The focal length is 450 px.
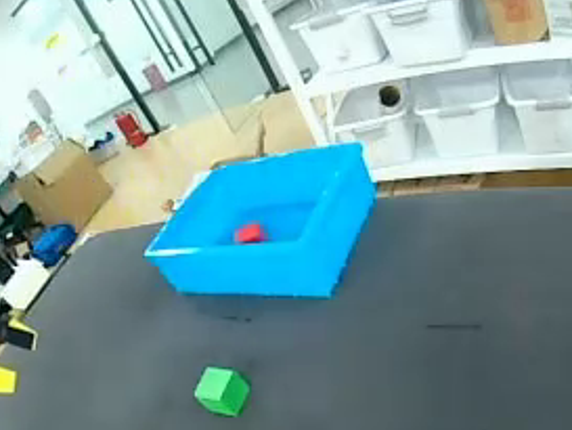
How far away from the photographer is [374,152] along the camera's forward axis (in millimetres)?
1670

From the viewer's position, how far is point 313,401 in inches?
12.75

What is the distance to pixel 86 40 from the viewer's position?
398.1 cm

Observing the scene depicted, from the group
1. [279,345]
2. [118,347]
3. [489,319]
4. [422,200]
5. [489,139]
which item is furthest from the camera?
[489,139]

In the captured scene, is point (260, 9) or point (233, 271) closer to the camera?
point (233, 271)

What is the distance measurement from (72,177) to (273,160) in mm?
3241

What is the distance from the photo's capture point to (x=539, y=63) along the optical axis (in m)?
1.355

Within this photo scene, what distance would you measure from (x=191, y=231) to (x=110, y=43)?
4.159 meters

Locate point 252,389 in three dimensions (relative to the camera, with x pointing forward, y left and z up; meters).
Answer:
(0.363, 0.031, -0.149)

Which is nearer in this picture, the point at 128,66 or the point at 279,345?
the point at 279,345

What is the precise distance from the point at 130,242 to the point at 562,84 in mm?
1441

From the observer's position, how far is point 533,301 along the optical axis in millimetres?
302

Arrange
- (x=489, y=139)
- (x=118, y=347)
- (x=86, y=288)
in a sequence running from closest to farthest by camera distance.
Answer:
(x=118, y=347) < (x=86, y=288) < (x=489, y=139)

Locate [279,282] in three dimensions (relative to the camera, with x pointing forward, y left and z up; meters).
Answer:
(0.425, 0.006, -0.064)

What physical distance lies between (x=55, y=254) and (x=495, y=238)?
3.281 m

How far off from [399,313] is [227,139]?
2938 mm

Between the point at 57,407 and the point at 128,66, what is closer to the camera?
the point at 57,407

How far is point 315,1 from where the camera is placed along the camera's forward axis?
1831 mm

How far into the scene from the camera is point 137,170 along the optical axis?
3678 mm

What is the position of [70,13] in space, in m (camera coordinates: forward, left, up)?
(3.834, 2.214, 2.153)

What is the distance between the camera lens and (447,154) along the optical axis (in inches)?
60.52

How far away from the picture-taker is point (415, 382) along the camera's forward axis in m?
0.296

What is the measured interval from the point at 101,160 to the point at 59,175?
135.7cm
